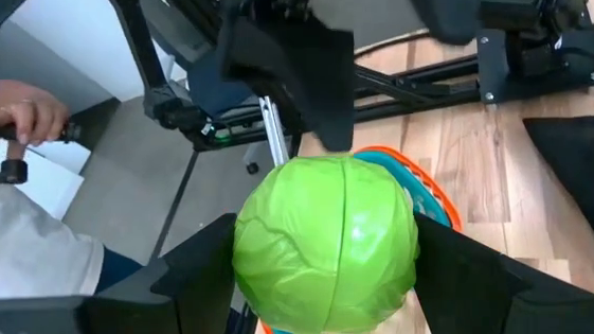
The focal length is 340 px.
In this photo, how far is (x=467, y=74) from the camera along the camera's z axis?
510 mm

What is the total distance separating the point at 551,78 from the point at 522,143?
0.281 ft

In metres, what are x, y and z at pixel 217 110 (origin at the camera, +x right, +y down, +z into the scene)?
(-0.182, -0.128, 0.784)

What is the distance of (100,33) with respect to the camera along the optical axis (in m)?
2.97

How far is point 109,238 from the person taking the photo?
8.406ft

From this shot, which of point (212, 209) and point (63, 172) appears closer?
point (212, 209)

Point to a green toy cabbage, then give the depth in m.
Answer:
(327,244), 0.082 m

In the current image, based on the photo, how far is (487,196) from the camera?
0.41m

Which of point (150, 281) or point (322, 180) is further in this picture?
point (322, 180)

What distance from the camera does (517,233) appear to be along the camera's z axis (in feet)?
1.22

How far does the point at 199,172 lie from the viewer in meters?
2.35

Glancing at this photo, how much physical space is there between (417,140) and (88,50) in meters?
3.57

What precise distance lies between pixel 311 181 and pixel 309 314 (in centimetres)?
3.3

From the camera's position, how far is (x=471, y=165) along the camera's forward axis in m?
0.44

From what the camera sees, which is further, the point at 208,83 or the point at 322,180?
the point at 208,83

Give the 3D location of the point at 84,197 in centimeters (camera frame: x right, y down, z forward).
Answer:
(-199.6, 28.8, 316.1)

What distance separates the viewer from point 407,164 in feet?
1.28

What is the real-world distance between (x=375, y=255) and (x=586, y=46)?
0.47 m
